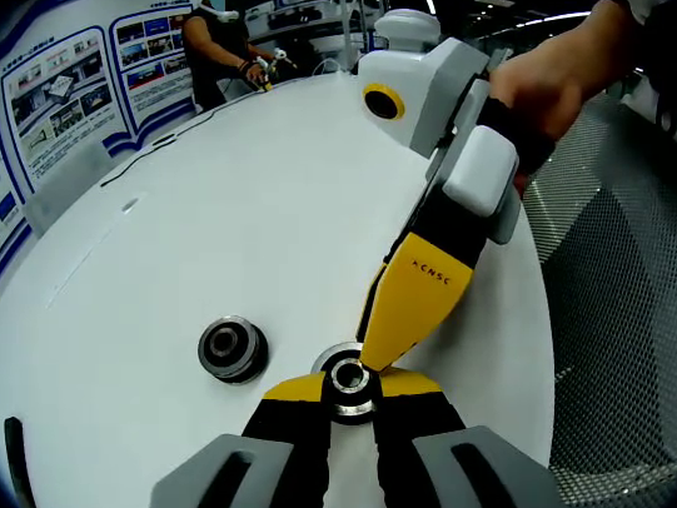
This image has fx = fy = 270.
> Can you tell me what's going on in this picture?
A gripper with yellow-tipped fingers is closing on a small round metal part on a white table, while a hand-held device with a yellow tip reaches in from the right and another person stands in the background.
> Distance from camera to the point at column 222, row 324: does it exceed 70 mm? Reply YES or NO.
YES
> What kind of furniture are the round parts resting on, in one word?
Table
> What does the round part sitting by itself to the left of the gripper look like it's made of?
Metal
